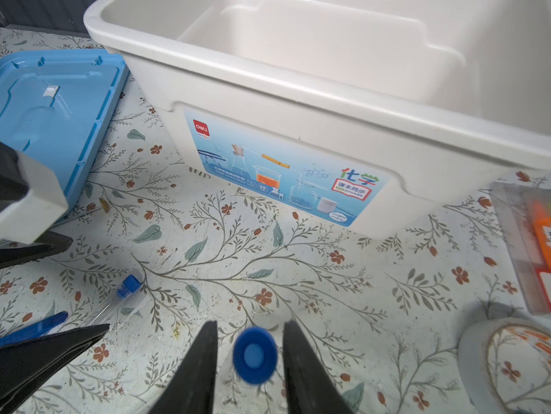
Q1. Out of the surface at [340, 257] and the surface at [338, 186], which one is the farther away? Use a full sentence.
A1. In terms of distance to the camera, between the surface at [340, 257] and the surface at [338, 186] the larger belongs to the surface at [340, 257].

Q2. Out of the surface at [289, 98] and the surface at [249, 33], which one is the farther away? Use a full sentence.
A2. In terms of distance to the camera, between the surface at [289, 98] and the surface at [249, 33] the larger belongs to the surface at [249, 33].

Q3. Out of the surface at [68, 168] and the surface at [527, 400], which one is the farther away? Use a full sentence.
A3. In terms of distance to the camera, between the surface at [68, 168] and the surface at [527, 400] the larger belongs to the surface at [68, 168].

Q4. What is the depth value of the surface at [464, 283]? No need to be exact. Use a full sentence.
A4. The distance from the camera to the surface at [464, 283] is 27 cm.

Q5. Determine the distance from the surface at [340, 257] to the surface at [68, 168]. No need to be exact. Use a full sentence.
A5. From the surface at [340, 257] to the surface at [68, 168] it is 37 cm.

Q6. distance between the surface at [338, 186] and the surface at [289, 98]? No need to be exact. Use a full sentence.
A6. The Euclidean distance from the surface at [338, 186] to the surface at [289, 98] measures 10 cm.

